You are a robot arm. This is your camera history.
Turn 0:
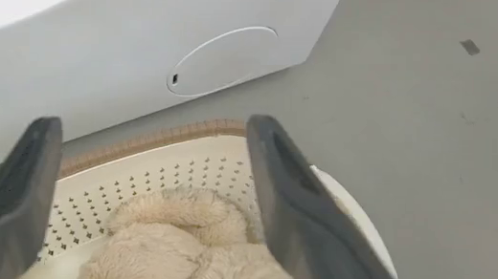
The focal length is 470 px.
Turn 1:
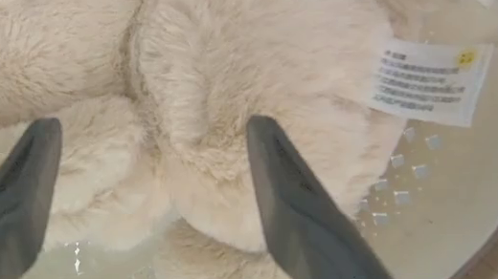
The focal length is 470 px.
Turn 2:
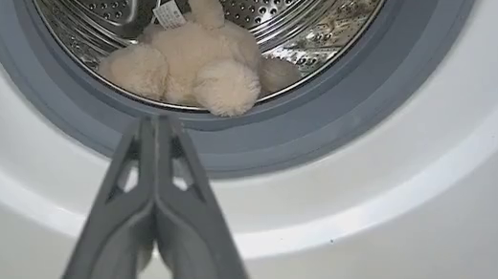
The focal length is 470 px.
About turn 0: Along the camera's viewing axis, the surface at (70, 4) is 28 centimeters out.
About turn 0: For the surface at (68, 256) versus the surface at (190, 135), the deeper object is the surface at (68, 256).
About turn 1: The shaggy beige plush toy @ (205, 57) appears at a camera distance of 16 centimeters.
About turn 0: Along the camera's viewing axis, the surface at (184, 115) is 51 centimeters out.
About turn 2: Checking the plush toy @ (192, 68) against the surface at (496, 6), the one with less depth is the surface at (496, 6).
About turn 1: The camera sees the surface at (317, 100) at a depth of 16 centimeters.
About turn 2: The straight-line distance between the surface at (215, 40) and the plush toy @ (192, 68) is 4 centimeters.
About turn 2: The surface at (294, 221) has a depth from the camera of 45 centimeters.
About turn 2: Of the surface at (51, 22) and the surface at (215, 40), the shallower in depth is the surface at (51, 22).
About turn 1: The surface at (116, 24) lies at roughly 17 centimeters from the camera.
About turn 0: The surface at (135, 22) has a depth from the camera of 33 centimeters.
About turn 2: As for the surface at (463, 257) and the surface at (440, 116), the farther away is the surface at (463, 257).
